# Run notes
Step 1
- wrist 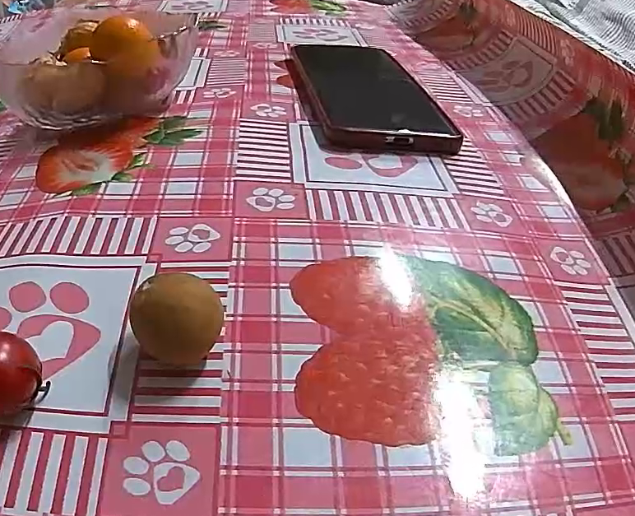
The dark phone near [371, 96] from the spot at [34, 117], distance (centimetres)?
18.7 centimetres

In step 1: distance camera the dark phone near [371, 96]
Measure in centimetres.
28.7 centimetres

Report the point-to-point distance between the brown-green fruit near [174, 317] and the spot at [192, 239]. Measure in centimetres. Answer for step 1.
6.1 centimetres

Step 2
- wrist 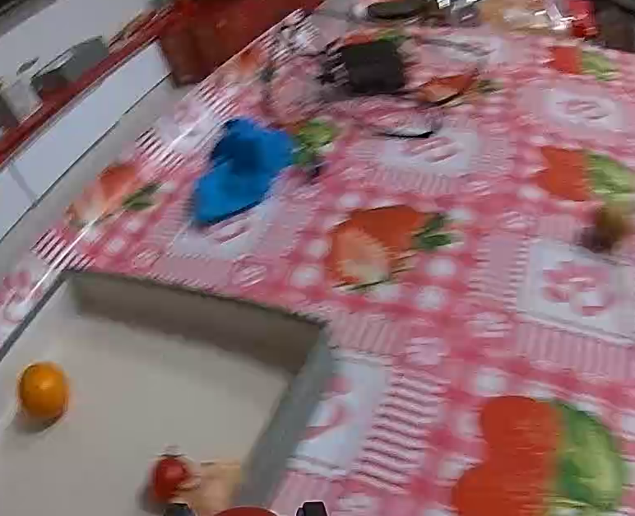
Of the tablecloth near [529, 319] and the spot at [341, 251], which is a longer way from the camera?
The spot at [341, 251]

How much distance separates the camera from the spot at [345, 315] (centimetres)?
29.0 centimetres

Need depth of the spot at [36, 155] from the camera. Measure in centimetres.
156.5 centimetres

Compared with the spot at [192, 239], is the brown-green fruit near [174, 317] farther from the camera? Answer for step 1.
Nope

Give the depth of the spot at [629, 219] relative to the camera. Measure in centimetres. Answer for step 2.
30.9 centimetres

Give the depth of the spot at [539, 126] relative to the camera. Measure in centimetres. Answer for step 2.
40.7 centimetres

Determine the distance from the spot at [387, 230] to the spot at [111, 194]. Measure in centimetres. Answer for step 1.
11.4 centimetres

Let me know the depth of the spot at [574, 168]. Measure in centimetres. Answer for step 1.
25.5 centimetres

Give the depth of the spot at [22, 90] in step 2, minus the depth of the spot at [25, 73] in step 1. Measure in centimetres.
136.7 centimetres

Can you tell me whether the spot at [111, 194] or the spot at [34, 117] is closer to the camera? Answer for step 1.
The spot at [111, 194]

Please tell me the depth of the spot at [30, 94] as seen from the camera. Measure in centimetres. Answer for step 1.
23.0 centimetres

